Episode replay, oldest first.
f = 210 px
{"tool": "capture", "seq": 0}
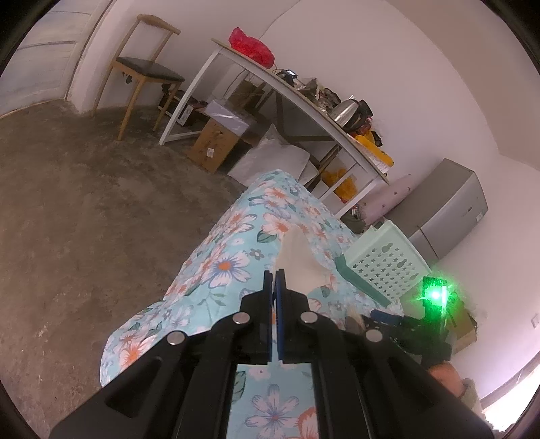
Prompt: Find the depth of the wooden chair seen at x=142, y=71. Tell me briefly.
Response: Estimated at 0.645 m.

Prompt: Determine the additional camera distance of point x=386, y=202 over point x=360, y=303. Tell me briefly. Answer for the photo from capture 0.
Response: 1.689 m.

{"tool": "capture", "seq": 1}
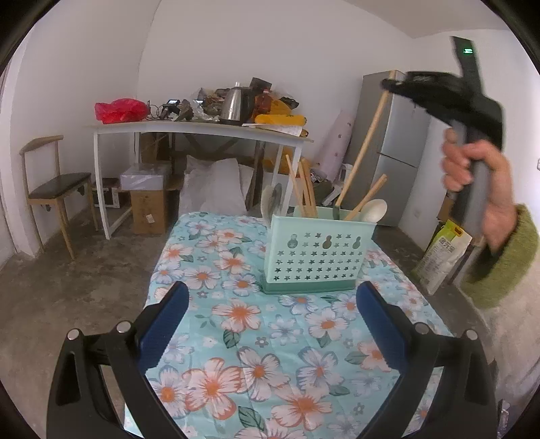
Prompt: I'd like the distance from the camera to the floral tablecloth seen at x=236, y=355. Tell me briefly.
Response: 0.215 m or so.

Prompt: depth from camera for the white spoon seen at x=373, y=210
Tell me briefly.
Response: Roughly 0.324 m.

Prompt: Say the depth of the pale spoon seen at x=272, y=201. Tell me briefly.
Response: Estimated at 0.319 m.

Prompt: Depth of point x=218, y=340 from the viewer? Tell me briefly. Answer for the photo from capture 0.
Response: Around 0.065 m.

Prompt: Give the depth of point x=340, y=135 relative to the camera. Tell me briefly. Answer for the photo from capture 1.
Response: 1.977 m from the camera.

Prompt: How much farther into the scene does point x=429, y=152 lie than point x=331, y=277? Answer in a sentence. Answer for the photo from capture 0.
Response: Point x=429, y=152 is 1.433 m farther back.

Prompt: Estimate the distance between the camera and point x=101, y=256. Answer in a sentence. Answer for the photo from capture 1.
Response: It's 0.883 m away.

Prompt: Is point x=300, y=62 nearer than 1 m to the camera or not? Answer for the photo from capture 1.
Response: no

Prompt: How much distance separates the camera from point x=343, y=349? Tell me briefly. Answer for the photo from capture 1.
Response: Somewhere near 0.245 m.

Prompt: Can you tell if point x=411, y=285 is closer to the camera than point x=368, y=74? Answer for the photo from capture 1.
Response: yes

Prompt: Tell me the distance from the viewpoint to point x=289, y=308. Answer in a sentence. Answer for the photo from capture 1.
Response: Its depth is about 0.307 m.

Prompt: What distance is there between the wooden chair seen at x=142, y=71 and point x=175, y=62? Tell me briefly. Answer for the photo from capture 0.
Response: roughly 0.694 m

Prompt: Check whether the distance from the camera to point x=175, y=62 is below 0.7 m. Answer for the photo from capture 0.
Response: no

